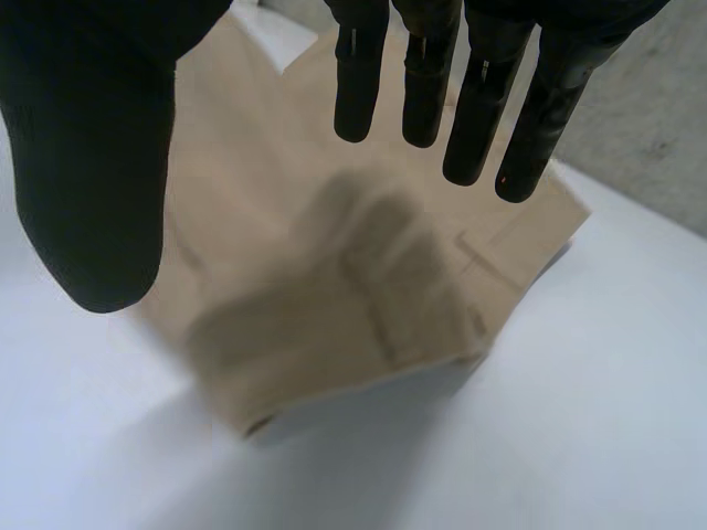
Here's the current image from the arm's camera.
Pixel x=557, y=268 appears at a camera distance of 346 millimeters.
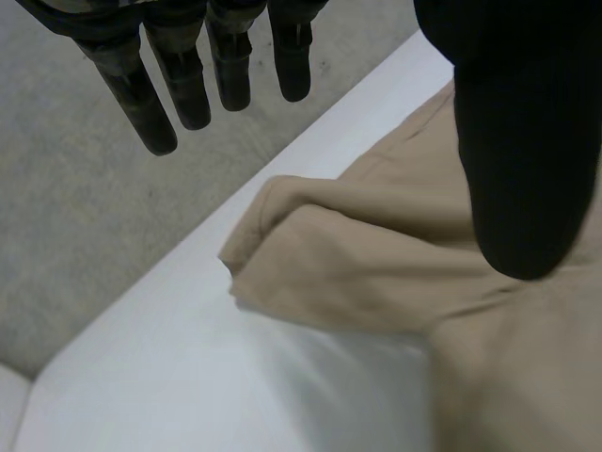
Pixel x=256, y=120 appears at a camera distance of 705 millimeters.
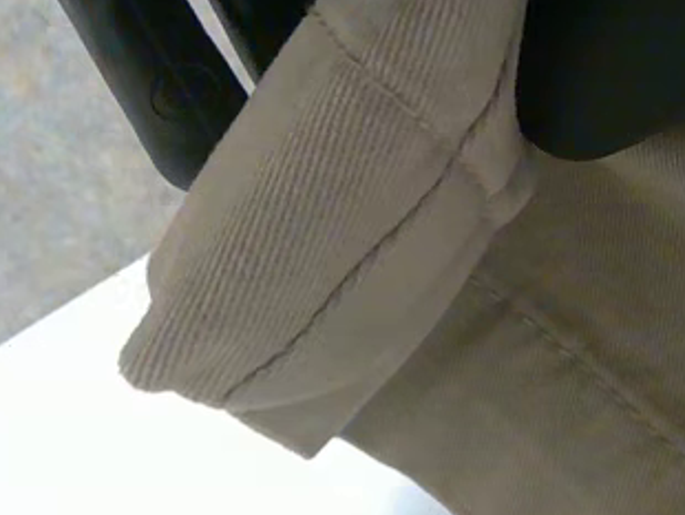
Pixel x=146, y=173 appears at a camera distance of 608 millimeters.
